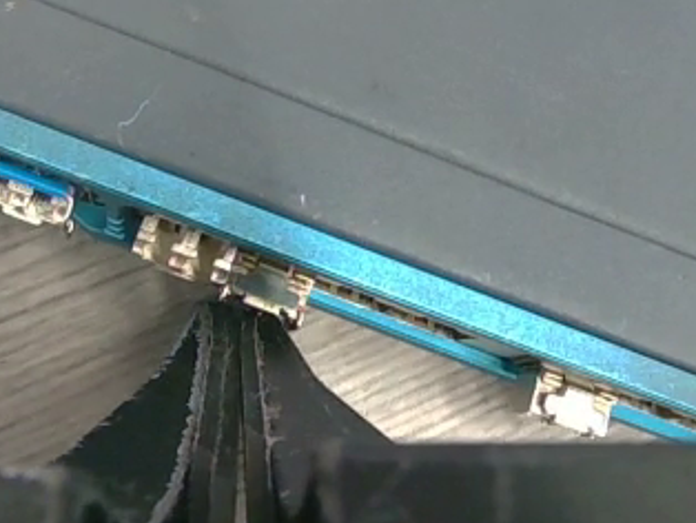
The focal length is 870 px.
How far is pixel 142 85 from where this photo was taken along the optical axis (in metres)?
0.114

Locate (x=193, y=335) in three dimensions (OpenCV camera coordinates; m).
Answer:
(-0.023, 0.011, 0.126)

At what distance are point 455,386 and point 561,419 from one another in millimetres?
23

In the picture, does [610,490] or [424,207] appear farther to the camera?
[424,207]

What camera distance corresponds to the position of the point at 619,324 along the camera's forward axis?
0.126 metres

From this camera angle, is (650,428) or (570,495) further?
(650,428)

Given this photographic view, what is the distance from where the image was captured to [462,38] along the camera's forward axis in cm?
12.8

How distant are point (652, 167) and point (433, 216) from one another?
36mm

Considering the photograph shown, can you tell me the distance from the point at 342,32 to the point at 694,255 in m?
0.061

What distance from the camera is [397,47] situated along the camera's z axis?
125 millimetres

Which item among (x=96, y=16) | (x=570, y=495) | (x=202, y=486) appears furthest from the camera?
(x=96, y=16)

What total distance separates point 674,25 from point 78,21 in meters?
0.090

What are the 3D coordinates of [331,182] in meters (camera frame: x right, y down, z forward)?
(-0.002, -0.011, 0.118)

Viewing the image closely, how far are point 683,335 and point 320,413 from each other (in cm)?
5.9

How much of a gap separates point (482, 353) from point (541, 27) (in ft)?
0.182

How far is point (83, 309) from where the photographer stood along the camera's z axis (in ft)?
0.484

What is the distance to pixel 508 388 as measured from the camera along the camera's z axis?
165 millimetres

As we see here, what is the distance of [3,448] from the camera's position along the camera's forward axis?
140 mm

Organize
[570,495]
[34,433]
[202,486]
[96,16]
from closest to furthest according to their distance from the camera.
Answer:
1. [570,495]
2. [202,486]
3. [96,16]
4. [34,433]

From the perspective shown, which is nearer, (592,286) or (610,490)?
(610,490)

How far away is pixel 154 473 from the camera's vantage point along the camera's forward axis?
7.8cm

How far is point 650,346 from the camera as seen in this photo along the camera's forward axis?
0.127 m

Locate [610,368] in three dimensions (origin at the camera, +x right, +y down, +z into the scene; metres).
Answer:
(0.036, 0.015, 0.125)
